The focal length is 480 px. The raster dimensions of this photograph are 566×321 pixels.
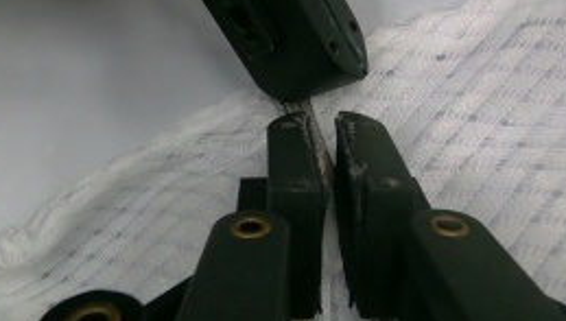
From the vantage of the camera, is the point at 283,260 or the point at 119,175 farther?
the point at 119,175

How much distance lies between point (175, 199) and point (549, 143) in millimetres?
87

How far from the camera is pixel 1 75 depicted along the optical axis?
0.157 metres

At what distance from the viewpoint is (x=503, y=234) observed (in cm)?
9.9

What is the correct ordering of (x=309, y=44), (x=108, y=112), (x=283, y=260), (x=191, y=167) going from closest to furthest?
(x=283, y=260) → (x=309, y=44) → (x=191, y=167) → (x=108, y=112)

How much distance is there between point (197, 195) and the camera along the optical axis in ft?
0.373

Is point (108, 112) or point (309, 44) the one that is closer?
point (309, 44)

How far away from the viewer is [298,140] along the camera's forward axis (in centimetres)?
8.5

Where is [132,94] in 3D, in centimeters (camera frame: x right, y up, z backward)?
(-4.5, 2.0, -14.1)

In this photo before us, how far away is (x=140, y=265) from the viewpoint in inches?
4.06

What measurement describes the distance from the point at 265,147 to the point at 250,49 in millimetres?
22

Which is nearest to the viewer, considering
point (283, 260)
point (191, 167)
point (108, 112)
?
point (283, 260)

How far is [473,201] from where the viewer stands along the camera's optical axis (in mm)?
103

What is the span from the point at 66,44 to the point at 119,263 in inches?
3.34

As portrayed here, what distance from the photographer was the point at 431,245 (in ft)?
0.208

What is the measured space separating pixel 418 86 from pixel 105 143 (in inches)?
3.44

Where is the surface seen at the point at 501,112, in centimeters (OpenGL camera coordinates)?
(5.1, 1.1, -11.0)

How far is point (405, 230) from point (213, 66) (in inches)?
3.41

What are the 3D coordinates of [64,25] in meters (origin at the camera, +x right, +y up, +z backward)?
(-0.074, 0.046, -0.160)

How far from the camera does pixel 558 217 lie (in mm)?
98

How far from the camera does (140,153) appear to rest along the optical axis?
0.405 feet

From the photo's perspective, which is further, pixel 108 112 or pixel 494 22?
pixel 108 112

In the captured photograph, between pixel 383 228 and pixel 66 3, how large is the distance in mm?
145
